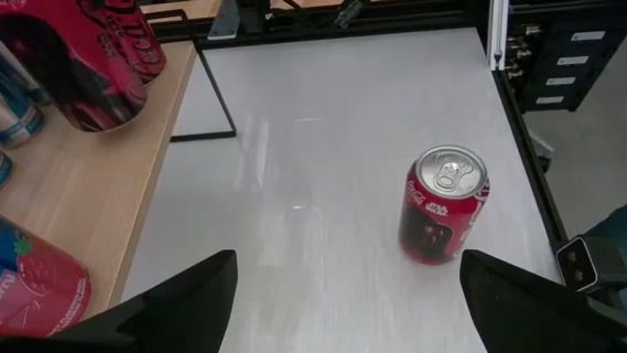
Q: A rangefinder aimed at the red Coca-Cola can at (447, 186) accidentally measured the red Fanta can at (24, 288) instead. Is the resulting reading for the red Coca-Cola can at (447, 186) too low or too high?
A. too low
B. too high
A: A
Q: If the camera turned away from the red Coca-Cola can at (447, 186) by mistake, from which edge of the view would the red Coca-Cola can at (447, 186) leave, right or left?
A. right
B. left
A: A
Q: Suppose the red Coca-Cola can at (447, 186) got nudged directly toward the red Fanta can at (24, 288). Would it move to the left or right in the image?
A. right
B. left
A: B
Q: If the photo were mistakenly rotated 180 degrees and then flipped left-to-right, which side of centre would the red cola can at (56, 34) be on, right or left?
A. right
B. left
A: B
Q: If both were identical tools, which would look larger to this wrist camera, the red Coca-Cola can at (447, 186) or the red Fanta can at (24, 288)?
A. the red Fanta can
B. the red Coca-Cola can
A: A
